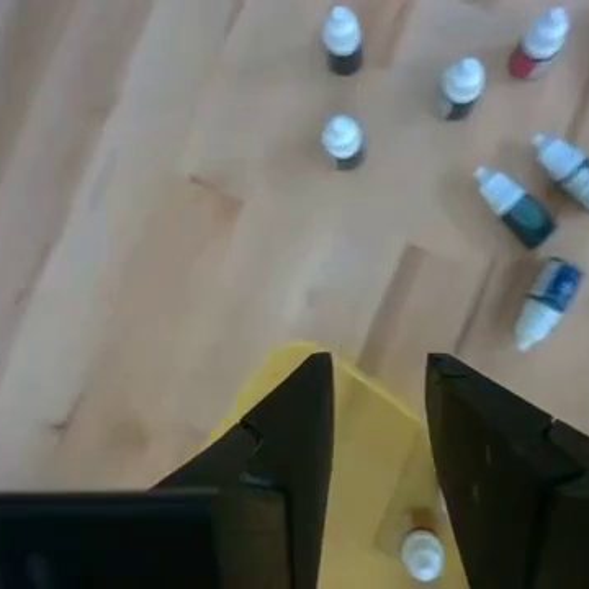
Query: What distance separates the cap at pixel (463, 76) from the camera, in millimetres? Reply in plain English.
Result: The cap at pixel (463, 76) has a depth from the camera of 240 millimetres.
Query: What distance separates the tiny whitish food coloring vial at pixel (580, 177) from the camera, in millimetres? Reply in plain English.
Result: The tiny whitish food coloring vial at pixel (580, 177) has a depth from the camera of 257 millimetres.
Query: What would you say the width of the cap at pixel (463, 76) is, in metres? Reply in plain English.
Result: Side to side, the width of the cap at pixel (463, 76) is about 0.019 metres.
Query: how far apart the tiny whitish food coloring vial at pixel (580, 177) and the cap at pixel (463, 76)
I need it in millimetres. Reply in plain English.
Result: The distance of the tiny whitish food coloring vial at pixel (580, 177) from the cap at pixel (463, 76) is about 76 millimetres.
